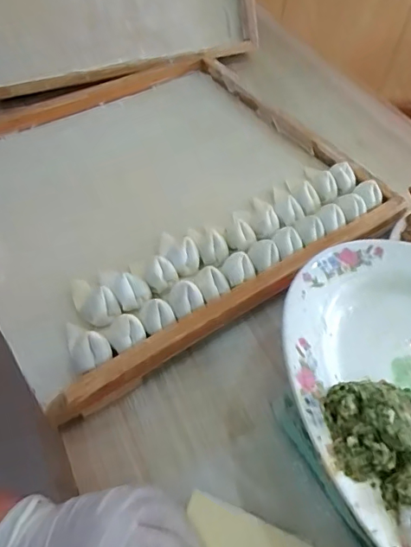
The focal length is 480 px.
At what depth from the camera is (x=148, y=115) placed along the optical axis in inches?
26.84

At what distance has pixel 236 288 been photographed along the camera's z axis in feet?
1.553

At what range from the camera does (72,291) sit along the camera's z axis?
0.484 m

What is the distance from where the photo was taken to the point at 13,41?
32.13 inches

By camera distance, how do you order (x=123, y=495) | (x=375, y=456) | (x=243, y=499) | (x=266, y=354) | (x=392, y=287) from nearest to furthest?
(x=375, y=456), (x=123, y=495), (x=243, y=499), (x=392, y=287), (x=266, y=354)

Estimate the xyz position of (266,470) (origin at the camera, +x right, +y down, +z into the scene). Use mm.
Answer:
(50, 162, 407)

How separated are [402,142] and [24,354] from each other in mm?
618

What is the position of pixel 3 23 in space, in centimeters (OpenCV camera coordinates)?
(-34.7, -42.9, 80.1)

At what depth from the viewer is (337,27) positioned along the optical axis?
4.036ft

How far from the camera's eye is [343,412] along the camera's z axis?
32.1 centimetres

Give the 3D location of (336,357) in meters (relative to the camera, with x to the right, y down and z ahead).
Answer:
(0.098, 0.063, 0.372)

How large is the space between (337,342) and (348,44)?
1.149 meters

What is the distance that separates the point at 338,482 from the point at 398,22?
134.5cm

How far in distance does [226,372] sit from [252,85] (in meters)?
0.532

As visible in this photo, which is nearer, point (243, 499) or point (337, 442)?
point (337, 442)

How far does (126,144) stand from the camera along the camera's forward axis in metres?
0.652

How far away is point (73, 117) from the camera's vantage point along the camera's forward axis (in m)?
0.667

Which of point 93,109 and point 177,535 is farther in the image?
point 93,109

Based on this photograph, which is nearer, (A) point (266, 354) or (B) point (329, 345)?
(B) point (329, 345)

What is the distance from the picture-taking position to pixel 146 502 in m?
0.339

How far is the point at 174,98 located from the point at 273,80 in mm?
185

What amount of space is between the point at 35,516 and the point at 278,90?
2.259ft

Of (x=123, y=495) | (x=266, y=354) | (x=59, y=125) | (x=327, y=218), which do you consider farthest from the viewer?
(x=59, y=125)
